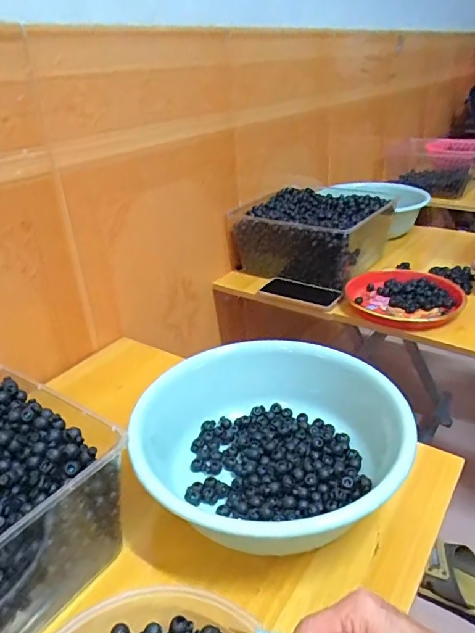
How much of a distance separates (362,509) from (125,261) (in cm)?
61.2

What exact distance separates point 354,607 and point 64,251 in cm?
63.4

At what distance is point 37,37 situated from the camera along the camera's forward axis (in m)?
0.601

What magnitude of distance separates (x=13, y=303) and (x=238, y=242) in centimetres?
49.9

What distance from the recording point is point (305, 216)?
99.1 cm

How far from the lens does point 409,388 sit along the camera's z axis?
1.222 meters

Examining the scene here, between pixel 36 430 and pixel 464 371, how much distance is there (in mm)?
1285

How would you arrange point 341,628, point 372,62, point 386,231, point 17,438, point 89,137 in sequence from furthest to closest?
point 386,231
point 372,62
point 89,137
point 17,438
point 341,628

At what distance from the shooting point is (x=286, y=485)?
0.529 meters

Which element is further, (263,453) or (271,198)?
(271,198)

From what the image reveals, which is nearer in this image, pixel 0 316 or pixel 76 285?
pixel 0 316

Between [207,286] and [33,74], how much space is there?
1.715 feet

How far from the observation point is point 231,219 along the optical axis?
105.3 cm

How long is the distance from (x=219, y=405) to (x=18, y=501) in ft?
0.906

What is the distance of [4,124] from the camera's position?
616 mm

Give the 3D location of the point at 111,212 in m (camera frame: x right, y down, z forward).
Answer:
(-0.216, -0.179, 0.823)

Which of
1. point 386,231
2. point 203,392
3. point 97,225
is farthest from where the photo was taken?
point 386,231

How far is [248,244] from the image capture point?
1031 millimetres

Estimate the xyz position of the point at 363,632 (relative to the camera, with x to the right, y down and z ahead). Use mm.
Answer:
(79, 200, 302)

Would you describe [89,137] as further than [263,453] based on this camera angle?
Yes

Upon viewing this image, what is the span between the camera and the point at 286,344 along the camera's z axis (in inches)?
25.29

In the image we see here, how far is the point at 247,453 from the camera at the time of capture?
582 mm

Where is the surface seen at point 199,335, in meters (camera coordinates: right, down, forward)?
(-0.080, 0.040, 1.012)
